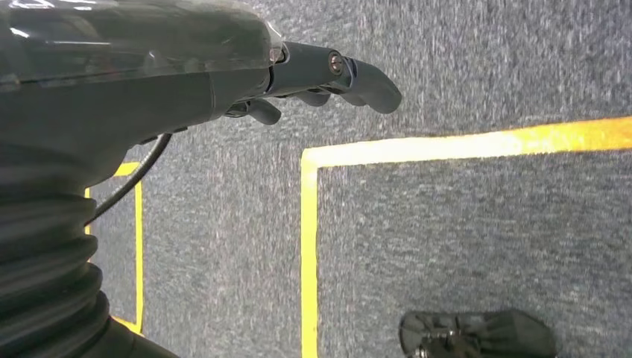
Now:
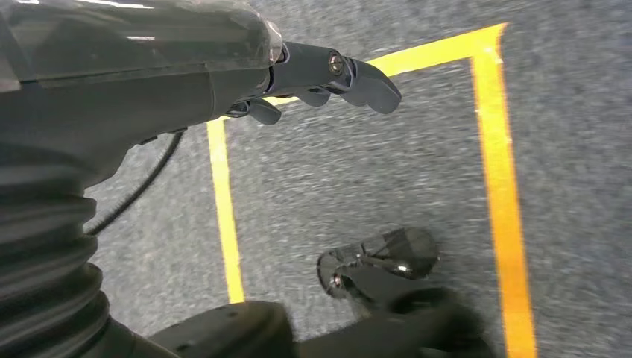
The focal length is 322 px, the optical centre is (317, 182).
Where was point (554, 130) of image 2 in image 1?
out of view
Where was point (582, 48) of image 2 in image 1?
out of view
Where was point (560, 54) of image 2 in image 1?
out of view
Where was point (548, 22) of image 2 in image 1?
out of view
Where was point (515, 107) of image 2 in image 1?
out of view
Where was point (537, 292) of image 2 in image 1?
out of view
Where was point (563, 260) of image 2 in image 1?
out of view
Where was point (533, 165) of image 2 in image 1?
out of view
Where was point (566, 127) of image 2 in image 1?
out of view
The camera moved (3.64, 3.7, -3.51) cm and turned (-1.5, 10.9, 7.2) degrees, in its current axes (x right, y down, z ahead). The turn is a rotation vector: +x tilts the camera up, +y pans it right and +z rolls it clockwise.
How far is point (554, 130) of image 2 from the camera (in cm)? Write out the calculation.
In image 1: out of view, so can't triangulate
Depth by eye ≈ 19.9 cm
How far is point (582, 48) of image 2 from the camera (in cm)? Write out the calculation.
In image 1: out of view, so can't triangulate
Depth by eye ≈ 19.2 cm
